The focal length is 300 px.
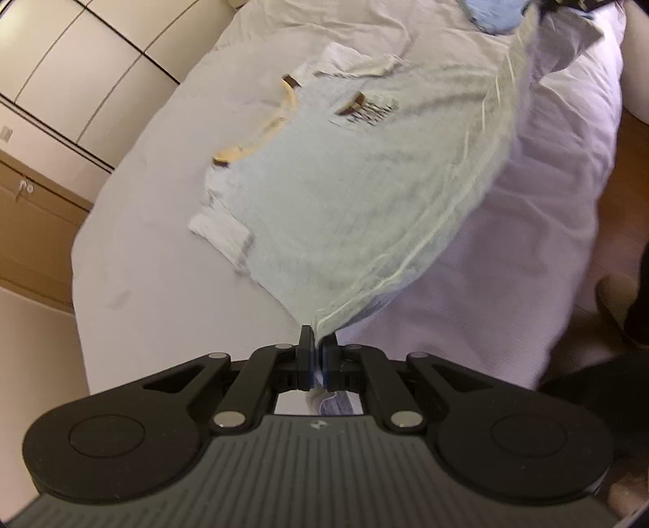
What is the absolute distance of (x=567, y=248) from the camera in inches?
8.98

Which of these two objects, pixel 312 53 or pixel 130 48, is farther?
pixel 130 48

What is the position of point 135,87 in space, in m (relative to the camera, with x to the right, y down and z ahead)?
(-1.260, -1.194, 1.527)

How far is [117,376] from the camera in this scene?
53.5 centimetres

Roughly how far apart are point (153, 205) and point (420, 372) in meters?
0.78

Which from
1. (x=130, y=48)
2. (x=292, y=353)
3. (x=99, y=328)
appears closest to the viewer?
(x=292, y=353)

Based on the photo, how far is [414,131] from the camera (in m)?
0.36

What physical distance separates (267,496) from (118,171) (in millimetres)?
1348

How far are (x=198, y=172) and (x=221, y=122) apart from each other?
0.16 metres

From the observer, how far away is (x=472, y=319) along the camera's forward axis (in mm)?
260

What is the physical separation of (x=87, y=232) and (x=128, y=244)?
0.54 m

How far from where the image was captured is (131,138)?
1.71 metres

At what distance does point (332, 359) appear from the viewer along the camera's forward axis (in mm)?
106

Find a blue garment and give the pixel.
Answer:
[494,14]

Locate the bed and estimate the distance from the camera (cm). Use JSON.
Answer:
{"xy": [134, 260], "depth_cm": 64.0}

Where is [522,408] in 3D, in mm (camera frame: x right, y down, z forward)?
(50, 36, 55)

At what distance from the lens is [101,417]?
0.05 meters

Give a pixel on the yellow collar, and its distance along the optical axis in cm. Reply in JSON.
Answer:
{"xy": [259, 137], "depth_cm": 56.3}

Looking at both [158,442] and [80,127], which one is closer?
[158,442]

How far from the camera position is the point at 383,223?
1.138ft
